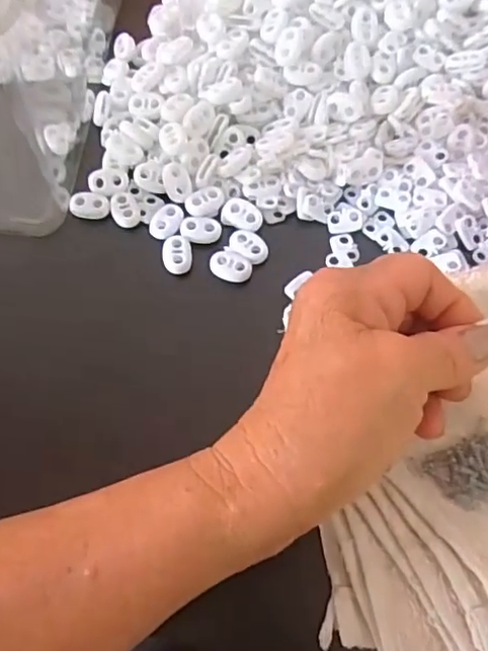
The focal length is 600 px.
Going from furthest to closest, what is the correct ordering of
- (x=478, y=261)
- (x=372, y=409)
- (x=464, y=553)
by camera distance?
(x=478, y=261) > (x=464, y=553) > (x=372, y=409)

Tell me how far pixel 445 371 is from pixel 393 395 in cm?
3.7

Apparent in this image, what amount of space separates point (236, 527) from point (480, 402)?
136 mm

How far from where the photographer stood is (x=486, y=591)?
234 mm

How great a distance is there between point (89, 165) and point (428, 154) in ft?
0.639

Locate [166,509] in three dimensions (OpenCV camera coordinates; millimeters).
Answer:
(-26, 62, 200)

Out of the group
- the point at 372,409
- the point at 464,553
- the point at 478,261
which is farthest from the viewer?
the point at 478,261

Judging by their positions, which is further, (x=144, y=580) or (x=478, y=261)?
(x=478, y=261)

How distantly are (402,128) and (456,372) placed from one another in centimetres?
18.4

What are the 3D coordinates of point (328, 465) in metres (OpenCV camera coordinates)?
(0.028, 0.046, 0.197)

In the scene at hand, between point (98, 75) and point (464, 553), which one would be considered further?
point (98, 75)

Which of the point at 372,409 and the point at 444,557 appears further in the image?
the point at 444,557

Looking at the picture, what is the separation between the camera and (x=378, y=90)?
360mm

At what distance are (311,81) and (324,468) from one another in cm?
25.1

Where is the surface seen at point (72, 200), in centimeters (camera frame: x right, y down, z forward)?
(-9.6, -6.9, 33.7)

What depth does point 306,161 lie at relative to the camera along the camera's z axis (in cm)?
34.4

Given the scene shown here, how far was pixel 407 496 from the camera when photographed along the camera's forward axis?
256mm

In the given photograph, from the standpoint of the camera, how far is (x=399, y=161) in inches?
13.82

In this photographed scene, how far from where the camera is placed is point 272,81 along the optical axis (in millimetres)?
358

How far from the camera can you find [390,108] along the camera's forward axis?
356mm

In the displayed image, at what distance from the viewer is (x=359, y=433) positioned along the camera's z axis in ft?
0.642

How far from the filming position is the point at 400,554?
24.8 cm

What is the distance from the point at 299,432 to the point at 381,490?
80 mm
